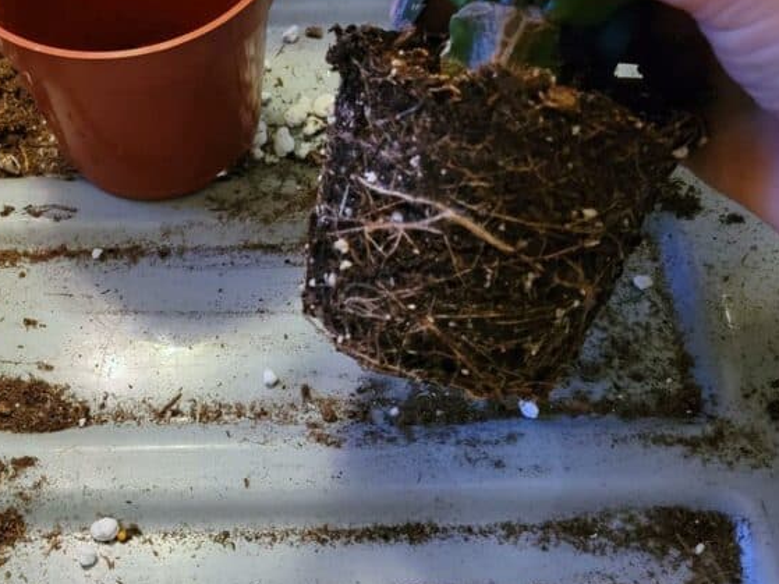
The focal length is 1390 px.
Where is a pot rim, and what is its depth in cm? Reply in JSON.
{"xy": [131, 52], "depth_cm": 33.0}
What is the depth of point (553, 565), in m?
0.336
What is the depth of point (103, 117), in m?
0.355
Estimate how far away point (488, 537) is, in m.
0.341
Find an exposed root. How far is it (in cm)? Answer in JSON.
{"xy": [474, 215], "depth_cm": 28.0}
